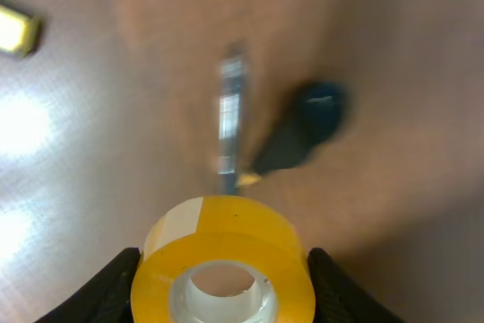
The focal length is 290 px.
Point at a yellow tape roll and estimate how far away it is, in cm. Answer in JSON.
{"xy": [223, 230], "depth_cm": 7.0}
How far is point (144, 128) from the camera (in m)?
0.199
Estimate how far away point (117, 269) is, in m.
0.077
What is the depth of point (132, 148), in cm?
20.2
